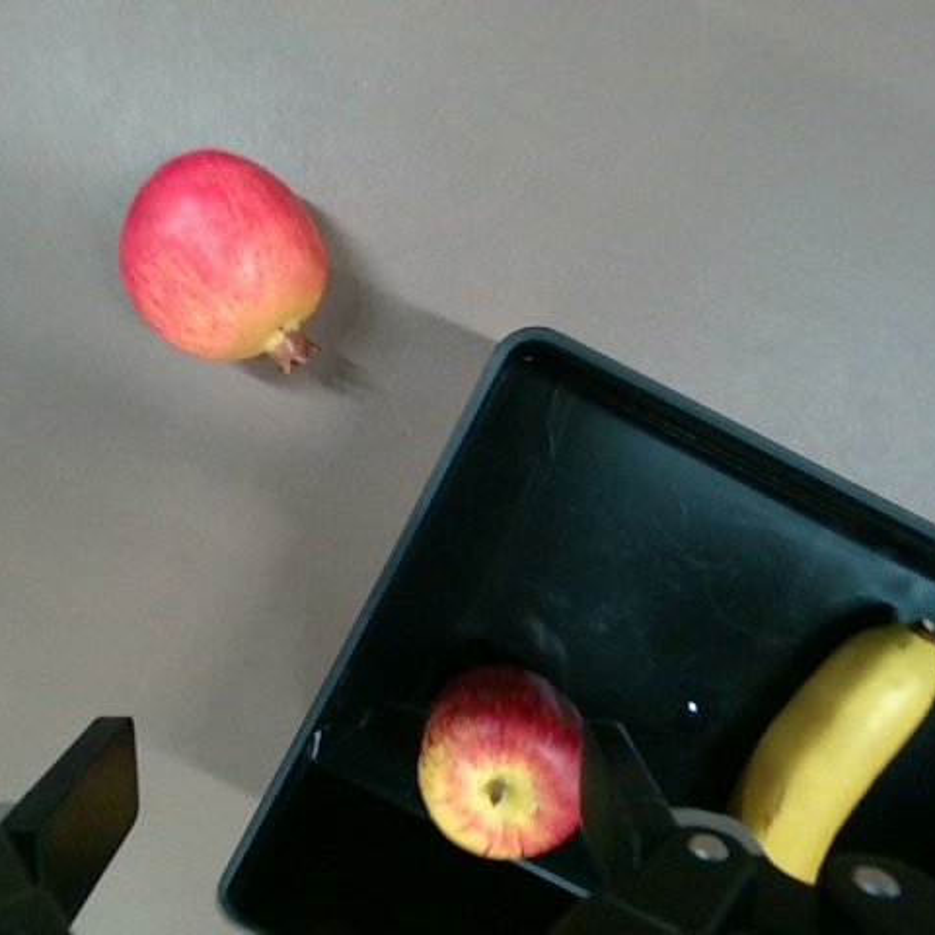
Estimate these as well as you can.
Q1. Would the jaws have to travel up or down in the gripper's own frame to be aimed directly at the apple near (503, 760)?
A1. Down

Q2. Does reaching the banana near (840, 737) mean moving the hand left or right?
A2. Right

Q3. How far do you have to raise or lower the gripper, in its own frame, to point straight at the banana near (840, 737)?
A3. Down: 5.6 cm

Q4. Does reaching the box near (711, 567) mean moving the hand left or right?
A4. Right

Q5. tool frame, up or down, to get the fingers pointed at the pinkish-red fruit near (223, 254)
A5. Up

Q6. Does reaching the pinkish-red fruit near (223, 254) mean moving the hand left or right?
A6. Left

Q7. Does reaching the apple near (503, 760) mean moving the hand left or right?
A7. Right

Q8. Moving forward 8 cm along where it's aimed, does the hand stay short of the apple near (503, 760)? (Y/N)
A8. Y

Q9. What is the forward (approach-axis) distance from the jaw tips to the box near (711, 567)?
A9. About 17.3 cm

